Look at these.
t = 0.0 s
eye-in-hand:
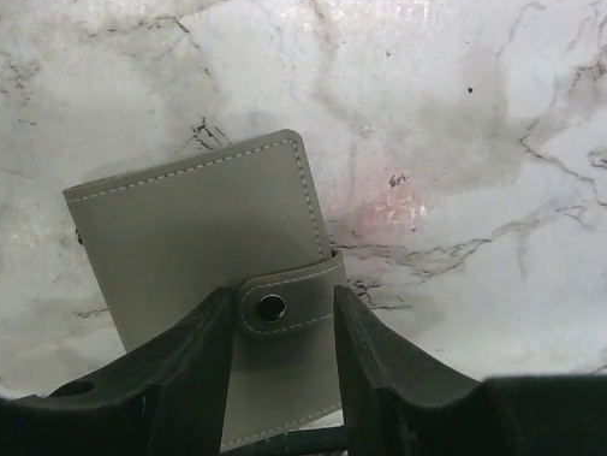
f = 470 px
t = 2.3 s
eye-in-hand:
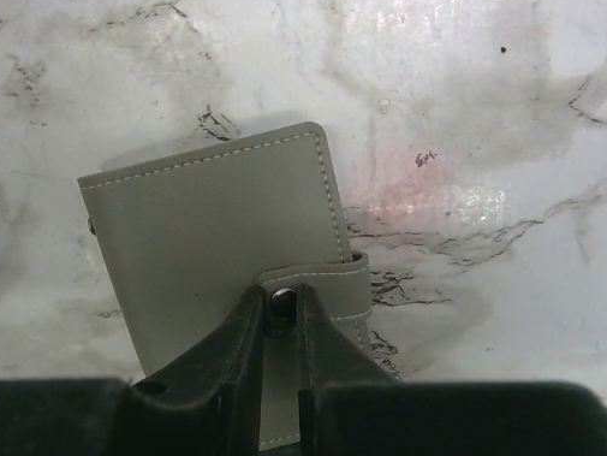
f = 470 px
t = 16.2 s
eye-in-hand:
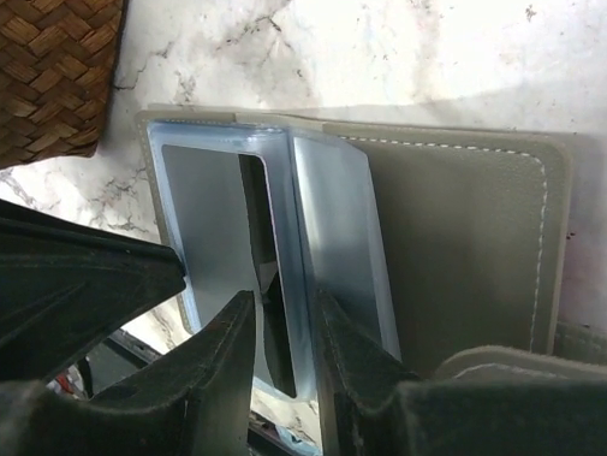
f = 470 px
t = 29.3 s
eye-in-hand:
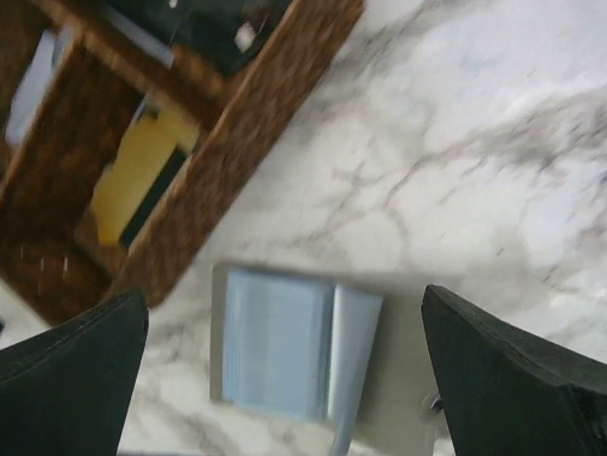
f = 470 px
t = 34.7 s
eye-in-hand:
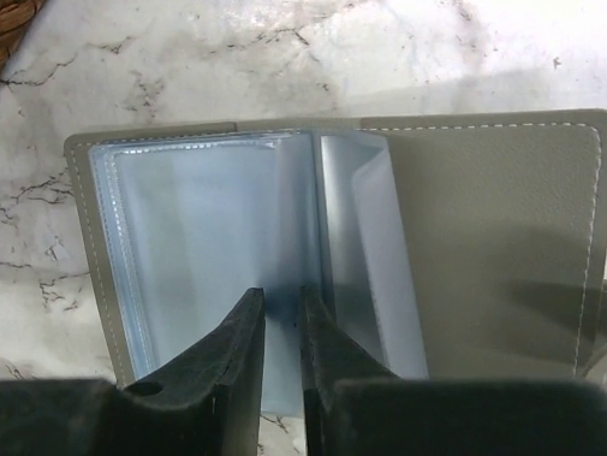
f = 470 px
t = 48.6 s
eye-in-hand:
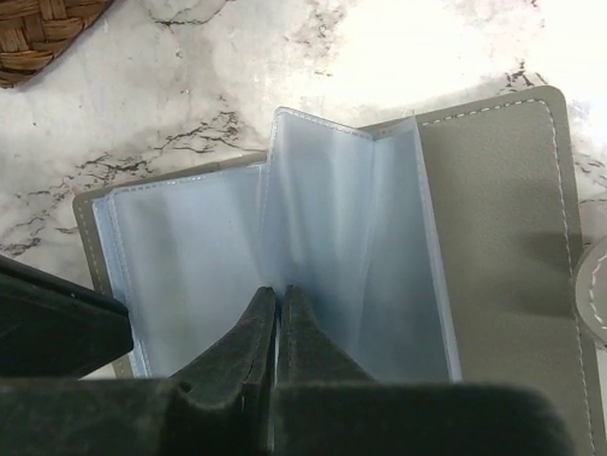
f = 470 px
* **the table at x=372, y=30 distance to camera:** 5 inches.
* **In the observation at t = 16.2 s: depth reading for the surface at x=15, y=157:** 8 inches.
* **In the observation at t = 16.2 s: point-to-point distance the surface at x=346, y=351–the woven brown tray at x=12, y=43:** 6 inches.
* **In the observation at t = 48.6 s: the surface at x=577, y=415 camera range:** 5 inches.
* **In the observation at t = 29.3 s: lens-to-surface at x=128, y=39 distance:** 12 inches.
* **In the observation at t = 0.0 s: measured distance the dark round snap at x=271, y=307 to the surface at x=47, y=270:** 3 inches.
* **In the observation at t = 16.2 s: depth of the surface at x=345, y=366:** 3 inches.
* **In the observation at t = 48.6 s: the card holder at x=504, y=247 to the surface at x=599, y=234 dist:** 1 inch.
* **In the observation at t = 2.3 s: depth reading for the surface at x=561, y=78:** 6 inches.
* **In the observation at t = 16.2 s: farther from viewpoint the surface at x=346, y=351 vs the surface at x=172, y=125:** The surface at x=172, y=125.
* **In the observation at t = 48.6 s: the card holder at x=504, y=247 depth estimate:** 5 inches.
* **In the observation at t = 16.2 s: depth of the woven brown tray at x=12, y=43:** 6 inches.
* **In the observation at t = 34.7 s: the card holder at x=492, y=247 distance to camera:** 5 inches.
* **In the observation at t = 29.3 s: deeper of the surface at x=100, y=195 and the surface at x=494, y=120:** The surface at x=100, y=195.
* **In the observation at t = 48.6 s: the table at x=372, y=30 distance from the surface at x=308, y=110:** 1 inch.
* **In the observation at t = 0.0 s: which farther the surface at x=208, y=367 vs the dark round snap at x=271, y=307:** The dark round snap at x=271, y=307.
